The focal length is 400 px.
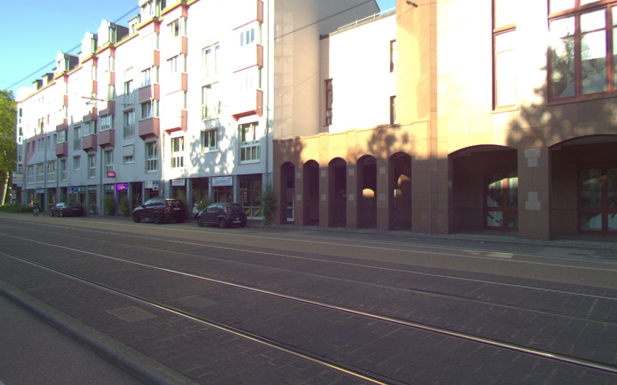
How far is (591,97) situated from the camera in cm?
1337

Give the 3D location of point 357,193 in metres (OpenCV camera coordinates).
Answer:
(2.44, 0.07, 19.79)

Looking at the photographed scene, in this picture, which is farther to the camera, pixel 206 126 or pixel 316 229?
pixel 206 126

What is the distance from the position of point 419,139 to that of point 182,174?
1926 cm

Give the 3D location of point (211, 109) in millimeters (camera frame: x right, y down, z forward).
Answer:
(-6830, -5686, 28245)

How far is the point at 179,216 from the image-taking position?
93.1ft

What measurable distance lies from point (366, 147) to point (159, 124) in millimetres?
20265

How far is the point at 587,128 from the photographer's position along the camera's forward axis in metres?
13.4

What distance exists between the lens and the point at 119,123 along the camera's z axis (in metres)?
37.6

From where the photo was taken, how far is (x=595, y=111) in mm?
13311

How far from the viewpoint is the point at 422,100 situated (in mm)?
17781

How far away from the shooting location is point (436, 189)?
16.9m

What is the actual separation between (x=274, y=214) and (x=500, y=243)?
1317 cm

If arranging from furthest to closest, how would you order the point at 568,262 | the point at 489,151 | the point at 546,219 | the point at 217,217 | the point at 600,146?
1. the point at 217,217
2. the point at 489,151
3. the point at 600,146
4. the point at 546,219
5. the point at 568,262

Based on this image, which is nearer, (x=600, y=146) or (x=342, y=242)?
(x=342, y=242)

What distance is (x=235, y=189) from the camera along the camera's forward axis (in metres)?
26.1

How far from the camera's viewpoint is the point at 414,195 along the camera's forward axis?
20877 millimetres

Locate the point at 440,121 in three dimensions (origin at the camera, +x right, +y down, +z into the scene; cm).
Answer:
(556, -292, 1685)

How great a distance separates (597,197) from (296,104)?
16.5 m

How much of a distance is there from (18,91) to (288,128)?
181ft

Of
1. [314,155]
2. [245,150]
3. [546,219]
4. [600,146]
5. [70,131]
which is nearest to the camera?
[546,219]

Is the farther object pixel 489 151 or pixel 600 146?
pixel 489 151

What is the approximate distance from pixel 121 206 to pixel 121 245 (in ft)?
89.9
